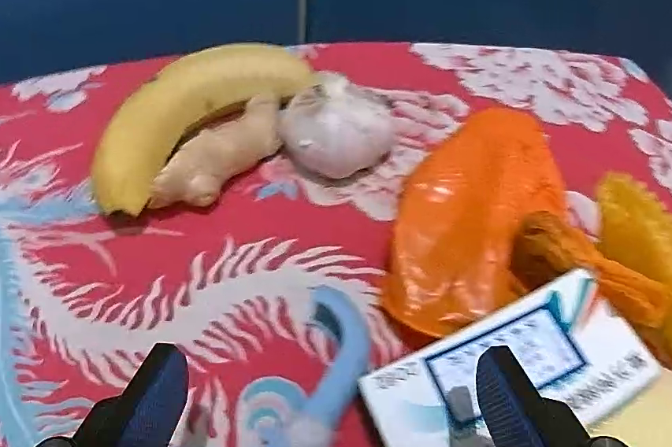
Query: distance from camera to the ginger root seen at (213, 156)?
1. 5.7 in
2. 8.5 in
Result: 2.
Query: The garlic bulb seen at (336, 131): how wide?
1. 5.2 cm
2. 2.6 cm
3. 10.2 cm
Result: 1.
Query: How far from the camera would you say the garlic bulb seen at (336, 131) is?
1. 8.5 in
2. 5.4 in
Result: 1.
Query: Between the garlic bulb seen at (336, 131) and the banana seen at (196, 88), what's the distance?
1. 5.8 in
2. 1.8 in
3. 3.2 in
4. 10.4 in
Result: 3.
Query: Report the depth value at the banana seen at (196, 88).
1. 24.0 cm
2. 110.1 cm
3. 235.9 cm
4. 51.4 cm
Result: 1.
